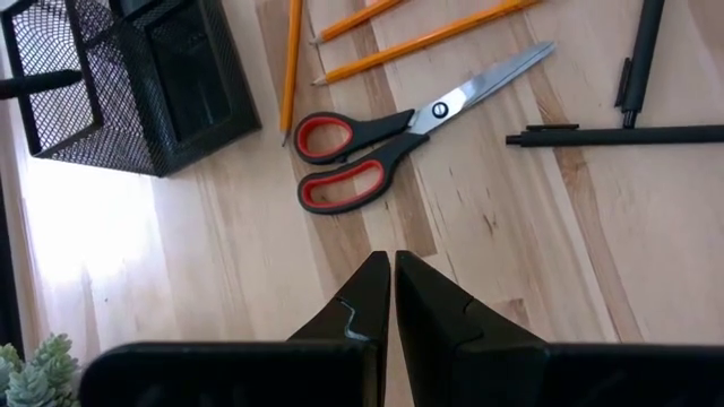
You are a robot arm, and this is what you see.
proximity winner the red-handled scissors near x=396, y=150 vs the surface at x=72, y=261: the red-handled scissors near x=396, y=150
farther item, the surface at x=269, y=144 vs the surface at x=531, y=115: the surface at x=269, y=144
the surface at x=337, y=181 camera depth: 26cm
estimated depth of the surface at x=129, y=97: 25cm
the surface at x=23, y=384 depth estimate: 22cm
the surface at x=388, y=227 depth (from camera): 25cm
